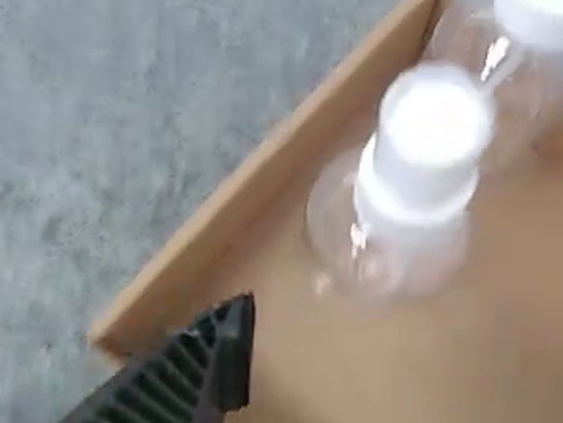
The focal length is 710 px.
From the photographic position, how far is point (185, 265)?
222 mm

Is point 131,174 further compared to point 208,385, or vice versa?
point 131,174

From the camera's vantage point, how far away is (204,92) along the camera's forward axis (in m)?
0.28

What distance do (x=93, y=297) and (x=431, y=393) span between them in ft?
0.40

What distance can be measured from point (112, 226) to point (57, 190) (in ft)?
0.08

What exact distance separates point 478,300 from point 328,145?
8.0cm

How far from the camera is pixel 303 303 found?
0.26 m

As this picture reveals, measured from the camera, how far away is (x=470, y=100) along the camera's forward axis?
0.473 ft

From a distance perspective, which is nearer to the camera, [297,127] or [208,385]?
[208,385]

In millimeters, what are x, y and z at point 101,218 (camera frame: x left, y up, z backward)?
(65, -3, -263)

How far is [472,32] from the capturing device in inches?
7.07

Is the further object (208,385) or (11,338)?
(11,338)

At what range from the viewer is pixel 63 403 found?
0.803ft

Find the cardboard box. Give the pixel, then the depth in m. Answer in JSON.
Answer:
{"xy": [254, 175], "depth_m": 0.215}

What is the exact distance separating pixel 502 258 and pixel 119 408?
19.7 cm

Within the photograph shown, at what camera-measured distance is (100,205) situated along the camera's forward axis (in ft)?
0.87

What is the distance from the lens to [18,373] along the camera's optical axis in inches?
9.72

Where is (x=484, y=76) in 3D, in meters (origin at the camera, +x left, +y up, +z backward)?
(-0.052, 0.035, -0.179)
